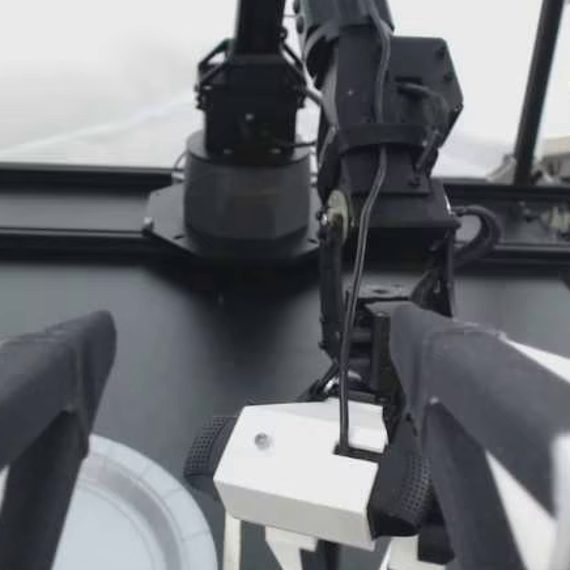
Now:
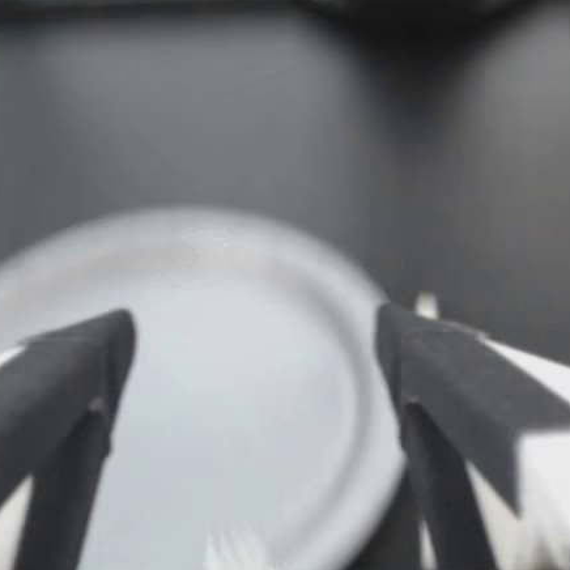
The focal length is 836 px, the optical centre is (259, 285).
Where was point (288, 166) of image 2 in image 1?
[128, 380]
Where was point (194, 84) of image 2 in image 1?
[51, 313]
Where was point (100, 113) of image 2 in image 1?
out of view
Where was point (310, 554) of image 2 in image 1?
out of view
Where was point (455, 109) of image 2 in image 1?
[273, 342]
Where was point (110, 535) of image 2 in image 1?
out of view
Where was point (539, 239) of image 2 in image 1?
hidden
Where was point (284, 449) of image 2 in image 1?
out of view
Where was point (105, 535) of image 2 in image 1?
out of view
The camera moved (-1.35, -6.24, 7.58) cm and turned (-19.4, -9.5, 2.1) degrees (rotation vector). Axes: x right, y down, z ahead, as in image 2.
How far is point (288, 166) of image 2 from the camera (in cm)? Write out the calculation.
Match in image 1: (128, 380)
Lens distortion: small
Corrected for the turn = (128, 380) rotated by (19.4, 9.5, -2.1) degrees = (266, 95)
Parallax in y = 95 - 166 = -71 px
Pixels from centre = 95 - 285 = -190 px
Depth = (focal length * move down - pixels from centre * move ahead) / parallax = (836 * (-6.24) - (-190) * 7.58) / (-71) = (-5216.64 - (-1440.2)) / (-71) = -3776.44 / (-71) = 53.2 cm
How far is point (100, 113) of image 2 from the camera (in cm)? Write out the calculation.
Match in image 1: out of view, so can't triangulate
Estimated depth ≈ 60.8 cm
